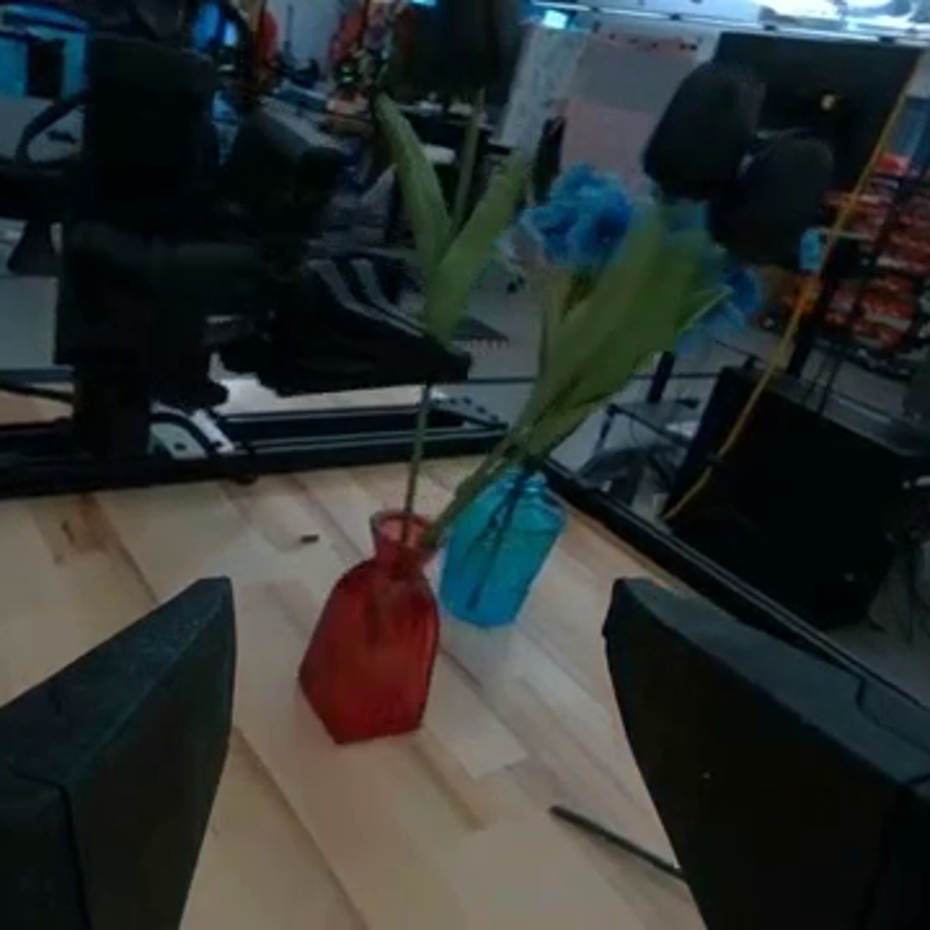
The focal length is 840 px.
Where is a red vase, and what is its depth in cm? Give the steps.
Location: (370, 657)
Edge pixels: (320, 617), (434, 640)
Span in pixels = √((434 - 320)² + (640 - 617)²) = 116 px
Actual span ≈ 5.6 cm
Distance = focal length · actual span / span in pixels = 840 · 5.6 / 116 = 40.6 cm
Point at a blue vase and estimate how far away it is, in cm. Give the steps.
Location: (507, 528)
Edge pixels: (458, 619), (536, 473)
Span in pixels = √((536 - 458)² + (619 - 473)²) = 166 px
Actual span ≈ 10.3 cm
Distance = focal length · actual span / span in pixels = 840 · 10.3 / 166 = 52.1 cm
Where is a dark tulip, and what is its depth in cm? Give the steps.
Location: (709, 120)
Edge pixels: (675, 198), (731, 67)
Span in pixels = √((731 - 675)² + (198 - 67)²) = 142 px
Actual span ≈ 5.4 cm
Distance = focal length · actual span / span in pixels = 840 · 5.4 / 142 = 31.9 cm
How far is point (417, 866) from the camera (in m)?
0.357
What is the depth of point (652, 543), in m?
0.663
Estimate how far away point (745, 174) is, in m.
0.312
